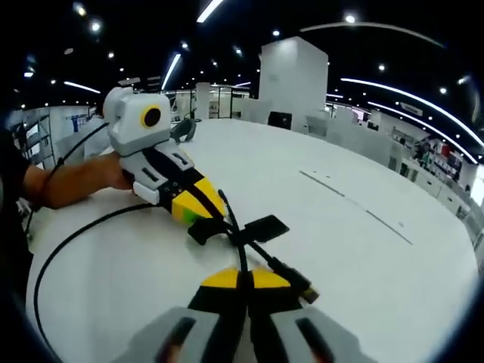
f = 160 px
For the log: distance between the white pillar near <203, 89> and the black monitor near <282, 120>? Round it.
Approx. 459 centimeters.

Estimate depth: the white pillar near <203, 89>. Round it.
Approx. 524 centimeters.

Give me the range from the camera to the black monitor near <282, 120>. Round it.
Approx. 245 centimeters.

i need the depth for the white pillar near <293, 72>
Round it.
Approx. 209 centimeters.

